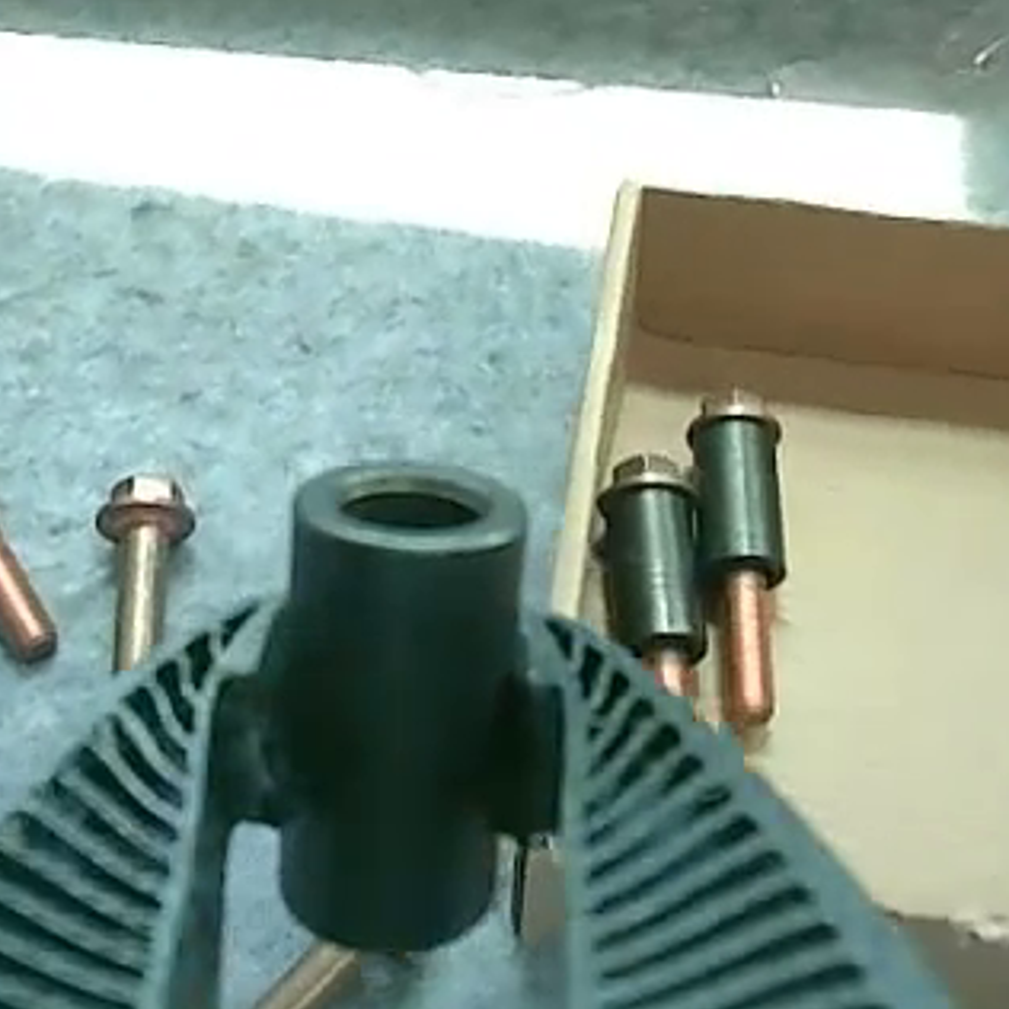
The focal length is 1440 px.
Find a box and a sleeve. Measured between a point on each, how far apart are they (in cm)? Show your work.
Box: at (917, 295), depth ≈ 32.7 cm
Sleeve: at (397, 704), depth ≈ 11.4 cm
Difference in the image plane ≈ 11.5 cm
Depth difference = 32.7 − 11.4 = 21.3 cm
Distance = √(difference in the image plane² + depth difference²) = √(11.5² + 21.3²) = 24.2 cm
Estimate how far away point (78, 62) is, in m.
0.42
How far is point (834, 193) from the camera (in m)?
0.39
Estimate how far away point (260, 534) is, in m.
0.31
